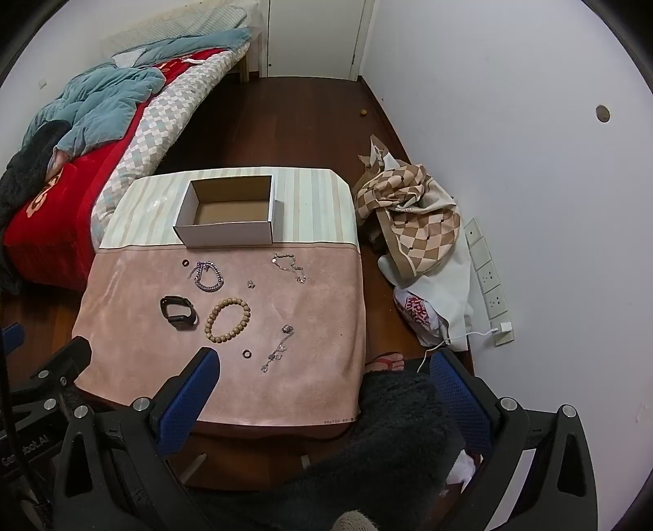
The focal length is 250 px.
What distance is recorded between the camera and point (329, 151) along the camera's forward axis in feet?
4.23

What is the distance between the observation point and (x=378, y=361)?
78.5 centimetres

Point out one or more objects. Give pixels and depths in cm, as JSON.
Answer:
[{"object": "charger", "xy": [504, 326], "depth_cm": 58.4}, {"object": "beads", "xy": [228, 320], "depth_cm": 39.3}]

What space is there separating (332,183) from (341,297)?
268 mm

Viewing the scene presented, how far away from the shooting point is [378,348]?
0.85m

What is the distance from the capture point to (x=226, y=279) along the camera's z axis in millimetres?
425

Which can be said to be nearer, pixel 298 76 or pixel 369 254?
pixel 369 254

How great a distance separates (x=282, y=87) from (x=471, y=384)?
7.682 ft

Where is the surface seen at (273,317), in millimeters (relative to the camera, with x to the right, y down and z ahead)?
(-84, 65, 406)

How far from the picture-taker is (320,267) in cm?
45.6

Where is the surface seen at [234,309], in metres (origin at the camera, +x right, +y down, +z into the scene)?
(-0.151, 0.053, 0.403)

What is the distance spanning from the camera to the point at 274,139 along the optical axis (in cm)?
129.7

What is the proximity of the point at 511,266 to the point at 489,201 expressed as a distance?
22.9cm

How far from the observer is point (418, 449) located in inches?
9.46

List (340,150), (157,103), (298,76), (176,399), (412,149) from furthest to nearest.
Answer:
(298,76), (340,150), (412,149), (157,103), (176,399)

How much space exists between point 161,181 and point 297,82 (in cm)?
196.3

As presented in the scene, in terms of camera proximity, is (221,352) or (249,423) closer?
(249,423)

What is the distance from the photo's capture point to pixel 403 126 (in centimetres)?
124.5
